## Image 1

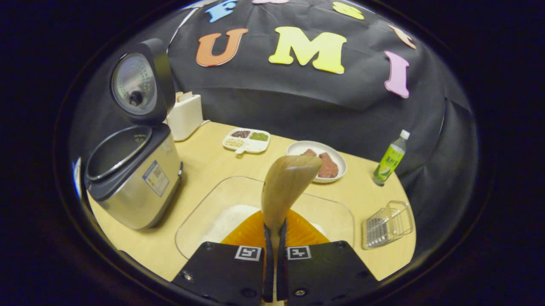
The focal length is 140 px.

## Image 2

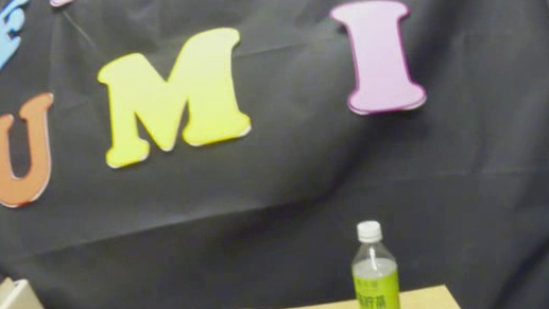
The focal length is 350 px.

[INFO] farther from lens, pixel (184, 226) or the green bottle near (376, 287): Pixel (184, 226).
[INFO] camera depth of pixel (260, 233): 748 mm.
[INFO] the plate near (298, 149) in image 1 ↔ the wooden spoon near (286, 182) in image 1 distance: 406 mm.
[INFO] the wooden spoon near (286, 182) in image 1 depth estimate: 83 mm.
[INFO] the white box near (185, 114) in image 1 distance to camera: 396 mm.
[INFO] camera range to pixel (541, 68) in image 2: 631 mm.
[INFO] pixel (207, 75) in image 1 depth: 536 mm.
